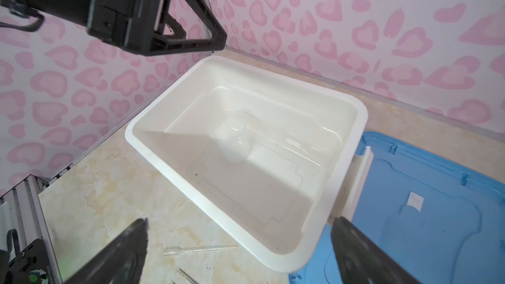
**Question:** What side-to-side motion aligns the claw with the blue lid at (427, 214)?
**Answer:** 313 millimetres right

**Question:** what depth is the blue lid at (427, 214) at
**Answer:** 312 millimetres

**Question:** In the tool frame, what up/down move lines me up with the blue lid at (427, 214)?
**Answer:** 183 millimetres down

